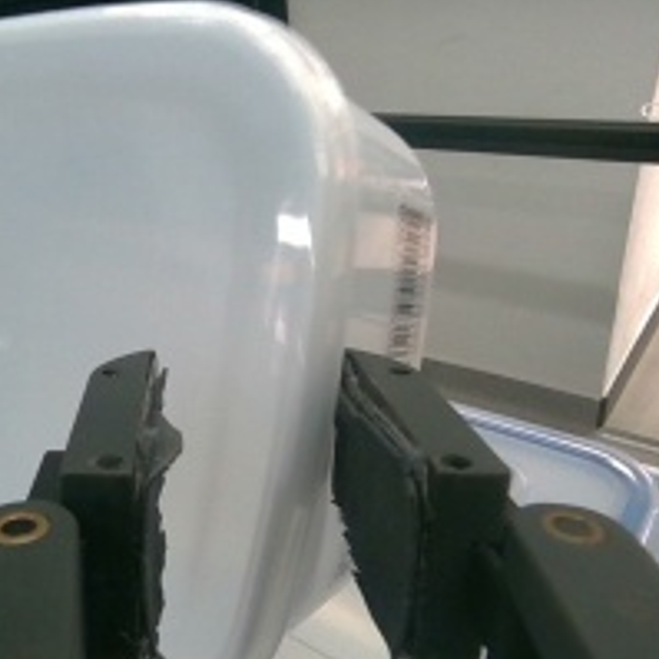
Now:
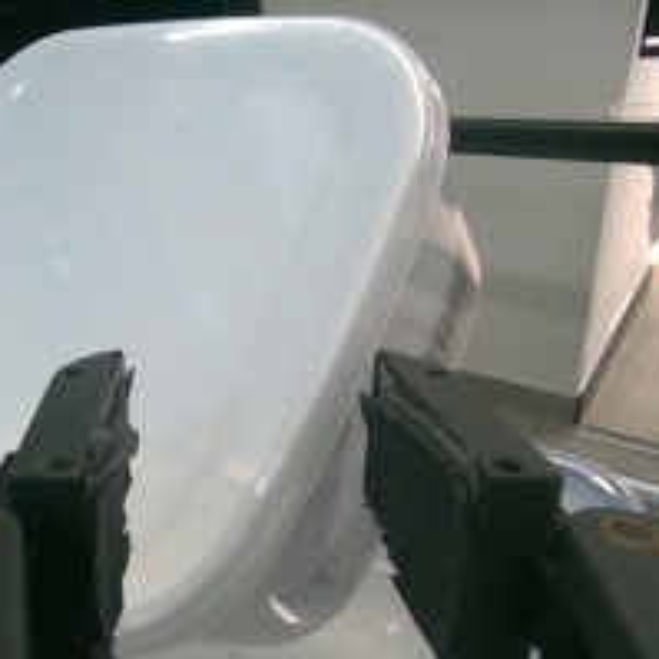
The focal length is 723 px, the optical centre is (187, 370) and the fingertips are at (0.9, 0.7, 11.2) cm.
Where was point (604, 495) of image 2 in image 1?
[626, 480]
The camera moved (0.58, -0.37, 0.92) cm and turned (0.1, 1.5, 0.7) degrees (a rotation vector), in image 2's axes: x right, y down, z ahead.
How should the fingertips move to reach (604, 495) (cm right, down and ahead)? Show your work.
In image 1: (626, 480)
Lens distortion: small
With the camera's turn undone = (626, 480) rotated by (-0.1, -1.5, -0.7) degrees = (602, 474)
Shift in y = 474 - 495 = -21 px
Pixels from centre = 474 - 370 = 104 px
Depth = (focal length * move down - pixels from centre * move ahead) / shift = (723 * (-0.37) - 104 * 0.92) / (-21) = (-267.51 - 95.68) / (-21) = -363.19 / (-21) = 17.3 cm
Right of the camera = (x - centre x) * depth / focal length = (604 - 187) * 17.3 / 723 = 10.0 cm
Down from the camera = (y - centre y) * depth / focal length = (495 - 370) * 17.3 / 723 = 3.0 cm
Offset = (right, down, depth) - fingertips = (10.0, 3.0, 17.3) - (0.9, 0.7, 11.2) = (9.1, 2.3, 6.1) cm
Would closing now pinch that exact spot? no
